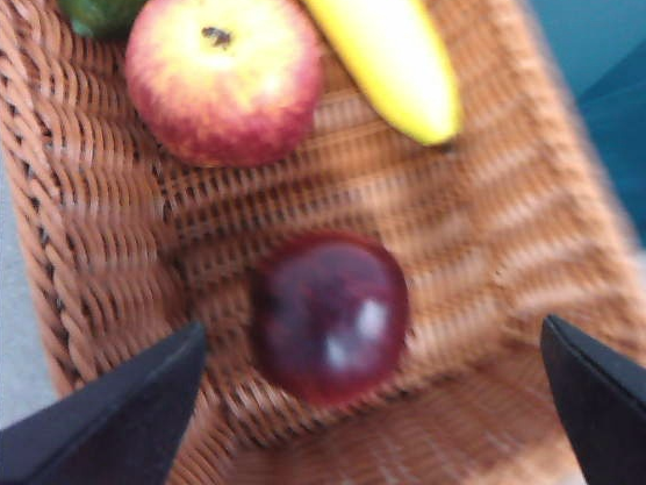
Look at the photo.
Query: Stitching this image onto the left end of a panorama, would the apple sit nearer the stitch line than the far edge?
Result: no
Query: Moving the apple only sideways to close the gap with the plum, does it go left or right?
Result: right
